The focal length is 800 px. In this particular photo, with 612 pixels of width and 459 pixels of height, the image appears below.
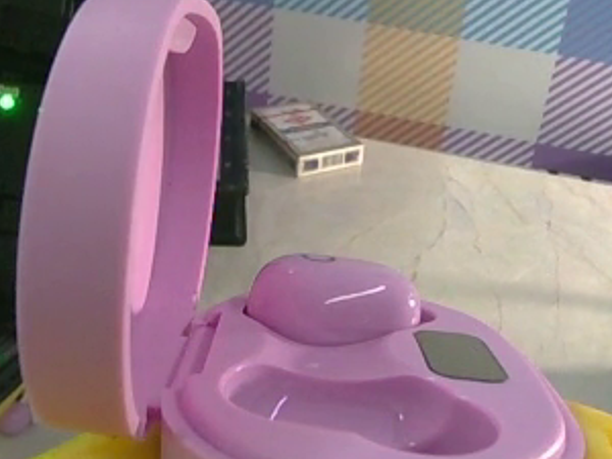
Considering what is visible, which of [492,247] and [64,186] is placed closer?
[64,186]

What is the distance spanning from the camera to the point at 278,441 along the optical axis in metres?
0.064

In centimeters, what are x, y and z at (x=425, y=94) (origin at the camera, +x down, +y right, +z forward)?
(-12.7, 11.3, 74.4)

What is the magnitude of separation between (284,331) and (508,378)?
0.94 inches

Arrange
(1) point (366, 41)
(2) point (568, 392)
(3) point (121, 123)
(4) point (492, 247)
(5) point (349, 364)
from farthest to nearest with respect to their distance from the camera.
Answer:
(1) point (366, 41), (4) point (492, 247), (2) point (568, 392), (5) point (349, 364), (3) point (121, 123)

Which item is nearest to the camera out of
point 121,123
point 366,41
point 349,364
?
point 121,123

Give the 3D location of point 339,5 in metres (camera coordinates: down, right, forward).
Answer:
(-0.206, 0.031, 0.720)

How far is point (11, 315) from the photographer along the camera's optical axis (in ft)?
1.075

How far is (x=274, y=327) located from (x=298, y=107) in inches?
24.06

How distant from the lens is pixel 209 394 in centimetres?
7.0

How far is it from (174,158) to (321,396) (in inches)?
1.49

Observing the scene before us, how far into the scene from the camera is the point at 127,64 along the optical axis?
0.058m

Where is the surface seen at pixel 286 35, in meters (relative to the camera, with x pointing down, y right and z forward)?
(-0.183, -0.018, 0.749)

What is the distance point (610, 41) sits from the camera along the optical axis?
2.217 ft

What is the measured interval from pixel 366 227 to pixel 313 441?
1.682 feet

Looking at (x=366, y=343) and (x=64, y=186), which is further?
(x=366, y=343)

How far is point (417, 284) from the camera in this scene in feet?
1.721

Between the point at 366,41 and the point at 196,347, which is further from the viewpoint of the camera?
the point at 366,41

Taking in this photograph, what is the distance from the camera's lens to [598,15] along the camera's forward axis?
667 millimetres

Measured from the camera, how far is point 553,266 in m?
0.551

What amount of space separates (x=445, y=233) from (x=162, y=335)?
1.648 ft

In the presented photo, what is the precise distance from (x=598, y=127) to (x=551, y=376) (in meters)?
0.339

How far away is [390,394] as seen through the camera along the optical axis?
0.079 metres
